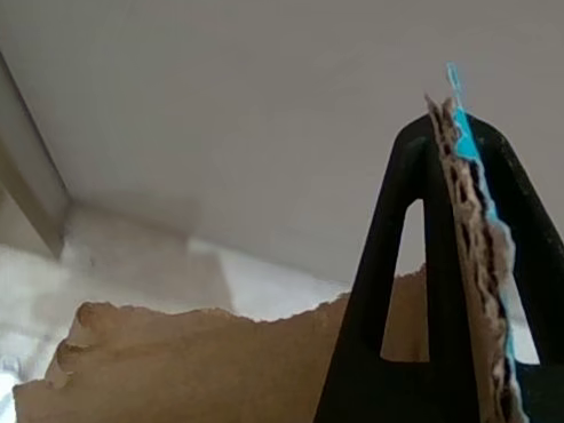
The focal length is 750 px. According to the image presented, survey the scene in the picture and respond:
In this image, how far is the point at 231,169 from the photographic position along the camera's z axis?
0.533 meters

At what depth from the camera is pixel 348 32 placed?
321 millimetres

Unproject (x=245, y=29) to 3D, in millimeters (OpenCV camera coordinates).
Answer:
(-16, -85, 347)

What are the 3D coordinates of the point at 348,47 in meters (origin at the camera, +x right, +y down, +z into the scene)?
(0.030, -0.074, 0.331)

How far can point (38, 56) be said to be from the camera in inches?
17.83

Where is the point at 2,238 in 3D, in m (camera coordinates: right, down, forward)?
(-0.257, 0.024, 0.737)

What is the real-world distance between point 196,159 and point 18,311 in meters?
0.304

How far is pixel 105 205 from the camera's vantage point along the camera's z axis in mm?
739

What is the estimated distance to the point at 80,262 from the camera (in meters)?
0.754

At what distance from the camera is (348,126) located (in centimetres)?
40.6

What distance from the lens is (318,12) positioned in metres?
0.314

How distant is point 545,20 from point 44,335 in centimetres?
60.2

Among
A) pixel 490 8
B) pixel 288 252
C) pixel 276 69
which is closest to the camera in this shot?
pixel 490 8

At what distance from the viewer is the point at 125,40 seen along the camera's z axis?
0.396 meters

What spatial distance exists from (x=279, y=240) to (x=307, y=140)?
230 mm

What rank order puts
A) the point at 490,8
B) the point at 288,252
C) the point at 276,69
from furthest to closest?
the point at 288,252
the point at 276,69
the point at 490,8

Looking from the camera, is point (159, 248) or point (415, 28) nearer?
point (415, 28)

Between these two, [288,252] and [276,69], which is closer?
[276,69]

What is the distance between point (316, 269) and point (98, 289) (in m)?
0.212

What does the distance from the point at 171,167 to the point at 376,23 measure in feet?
0.963

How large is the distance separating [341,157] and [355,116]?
0.199ft

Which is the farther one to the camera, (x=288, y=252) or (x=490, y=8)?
(x=288, y=252)

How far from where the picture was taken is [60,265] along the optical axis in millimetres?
754
